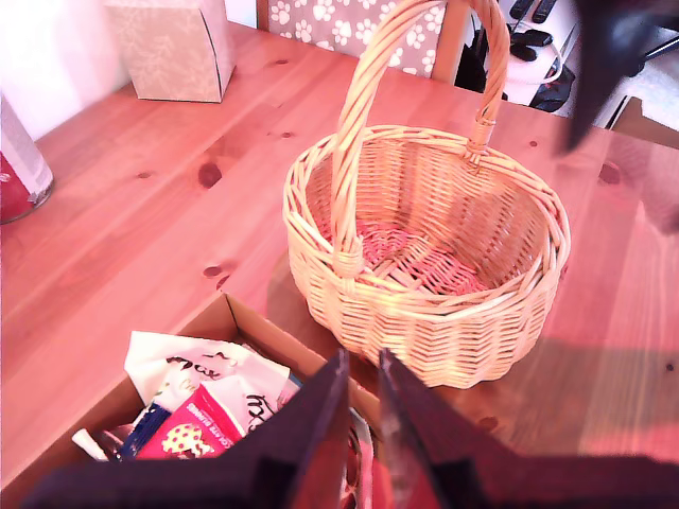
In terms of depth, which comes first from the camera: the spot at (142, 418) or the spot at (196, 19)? spot at (142, 418)
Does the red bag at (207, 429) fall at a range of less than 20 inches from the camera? Yes
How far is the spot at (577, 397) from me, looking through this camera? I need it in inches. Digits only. 15.0
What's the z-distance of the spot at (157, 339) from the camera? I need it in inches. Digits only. 12.9
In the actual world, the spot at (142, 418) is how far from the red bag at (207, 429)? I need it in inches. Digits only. 2.0
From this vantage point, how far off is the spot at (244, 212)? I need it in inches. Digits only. 20.0
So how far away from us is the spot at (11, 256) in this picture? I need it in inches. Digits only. 18.5
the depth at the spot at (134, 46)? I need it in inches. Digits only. 22.6
